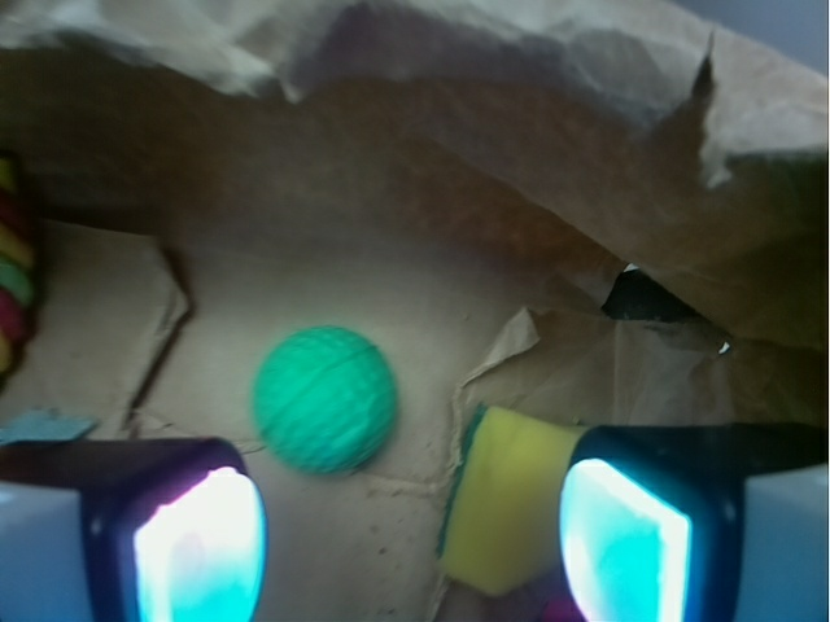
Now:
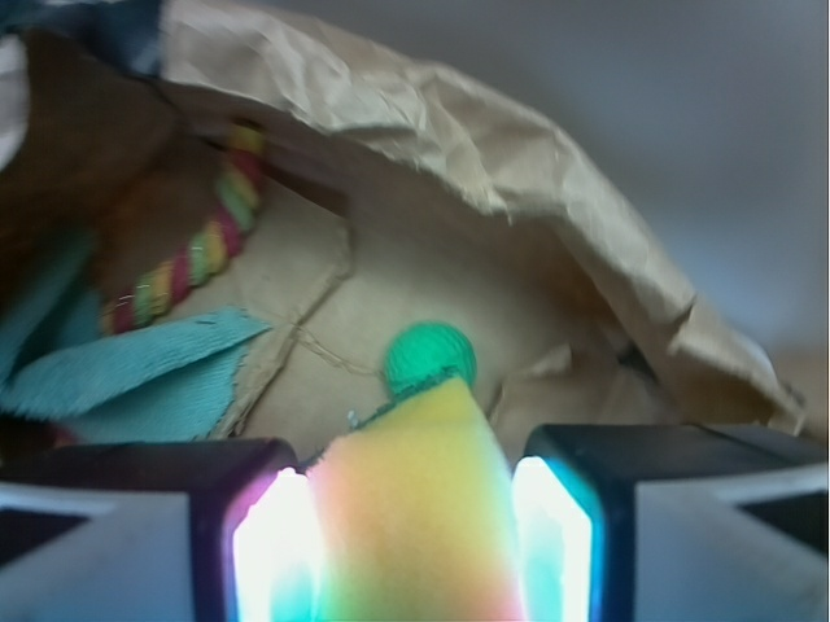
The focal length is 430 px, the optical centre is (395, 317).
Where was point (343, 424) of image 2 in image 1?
hidden
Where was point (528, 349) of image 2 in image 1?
[476, 337]
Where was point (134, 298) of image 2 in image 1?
out of view
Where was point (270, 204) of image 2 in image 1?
[57, 255]
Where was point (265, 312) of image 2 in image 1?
[83, 405]
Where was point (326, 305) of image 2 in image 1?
[170, 367]
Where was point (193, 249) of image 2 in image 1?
out of view
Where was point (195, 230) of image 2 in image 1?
out of view
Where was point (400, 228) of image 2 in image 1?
[246, 232]
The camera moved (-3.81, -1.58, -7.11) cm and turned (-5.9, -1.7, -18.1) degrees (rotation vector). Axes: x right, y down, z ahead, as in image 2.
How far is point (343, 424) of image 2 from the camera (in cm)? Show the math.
In image 1: hidden, so can't triangulate
Estimated depth ≈ 21.4 cm
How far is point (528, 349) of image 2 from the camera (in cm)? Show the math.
In image 1: (476, 337)
Lens distortion: small
With the camera's turn undone = (476, 337) rotated by (5.9, 1.7, 18.1) degrees = (486, 320)
Parallax in x = 486 - 528 = -42 px
Pixels from centre = 486 - 395 = 91 px
Depth = (focal length * move right - pixels from centre * move ahead) / parallax = (430 * (-3.81) - 91 * (-7.11)) / (-42) = (-1638.3 - (-647.01)) / (-42) = -991.29 / (-42) = 23.6 cm
